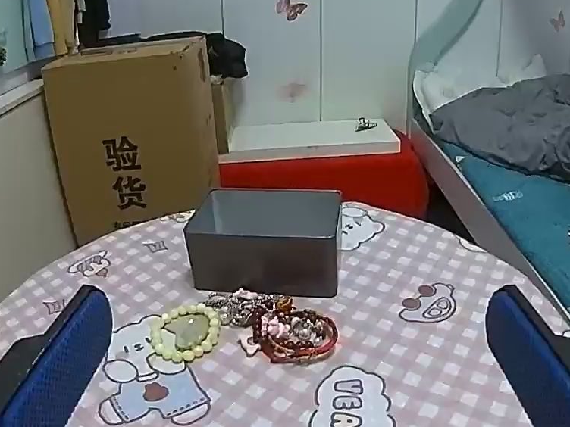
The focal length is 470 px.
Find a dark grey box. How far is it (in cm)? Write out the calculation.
Position in the image: (270, 241)
Endpoints: (186, 239), (337, 244)
Size in pixels = sqrt((337 - 186)^2 + (244 - 239)^2) = 151 px
Physical size: about 14.2 cm
Depth = focal length * physical size / size in pixels = 470 * 14.2 / 151 = 44.2 cm
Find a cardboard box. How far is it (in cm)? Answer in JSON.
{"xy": [132, 112], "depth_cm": 122.0}
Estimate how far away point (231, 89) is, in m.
1.884
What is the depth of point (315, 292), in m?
0.435
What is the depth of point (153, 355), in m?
0.365
